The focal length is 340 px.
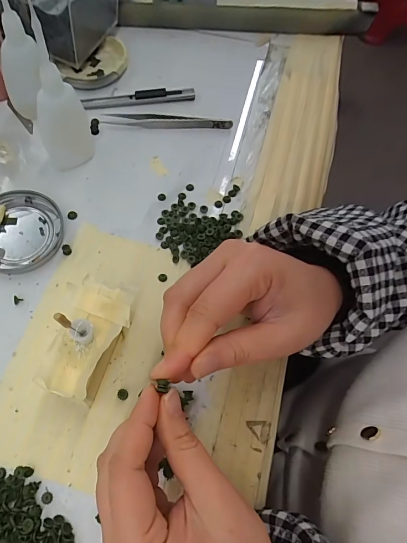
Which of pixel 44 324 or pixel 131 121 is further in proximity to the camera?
pixel 131 121

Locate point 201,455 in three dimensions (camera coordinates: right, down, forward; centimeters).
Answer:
(-0.2, 9.2, 15.8)

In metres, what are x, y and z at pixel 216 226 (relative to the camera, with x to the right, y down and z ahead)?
(0.006, -0.035, 0.302)

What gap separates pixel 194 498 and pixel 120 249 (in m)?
0.197

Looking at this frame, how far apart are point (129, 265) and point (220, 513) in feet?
0.626

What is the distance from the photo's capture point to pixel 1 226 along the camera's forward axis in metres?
0.277

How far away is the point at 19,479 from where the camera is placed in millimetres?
186

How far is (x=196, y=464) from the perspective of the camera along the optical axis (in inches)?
6.08

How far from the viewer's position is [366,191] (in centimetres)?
188.2

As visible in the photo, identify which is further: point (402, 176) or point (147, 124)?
point (402, 176)

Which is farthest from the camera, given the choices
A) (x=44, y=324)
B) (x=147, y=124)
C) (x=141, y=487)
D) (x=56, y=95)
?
(x=147, y=124)

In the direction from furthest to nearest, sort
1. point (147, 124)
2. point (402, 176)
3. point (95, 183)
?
point (402, 176) > point (147, 124) > point (95, 183)

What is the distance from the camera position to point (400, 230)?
0.303 meters

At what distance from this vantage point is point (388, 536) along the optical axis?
7.02 inches

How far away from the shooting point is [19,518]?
173mm

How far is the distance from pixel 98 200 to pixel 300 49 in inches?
11.76

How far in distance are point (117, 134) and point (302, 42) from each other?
0.810ft

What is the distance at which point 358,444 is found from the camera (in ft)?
0.728

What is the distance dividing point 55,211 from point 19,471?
8.26 inches

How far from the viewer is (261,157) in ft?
1.143

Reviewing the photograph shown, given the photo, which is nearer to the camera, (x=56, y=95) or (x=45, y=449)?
(x=45, y=449)

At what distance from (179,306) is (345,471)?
0.154 m

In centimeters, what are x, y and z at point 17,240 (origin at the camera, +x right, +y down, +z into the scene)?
(-16.3, -2.5, 27.3)
